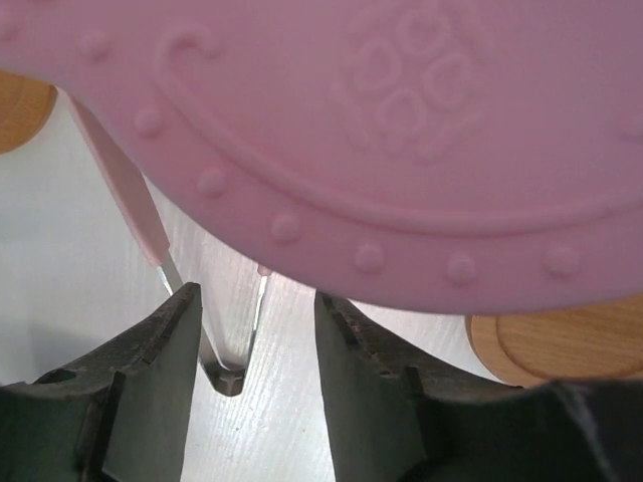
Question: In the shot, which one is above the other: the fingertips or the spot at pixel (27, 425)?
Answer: The fingertips.

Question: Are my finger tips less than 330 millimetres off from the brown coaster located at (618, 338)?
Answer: Yep.

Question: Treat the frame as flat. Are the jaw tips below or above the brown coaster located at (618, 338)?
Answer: Above.

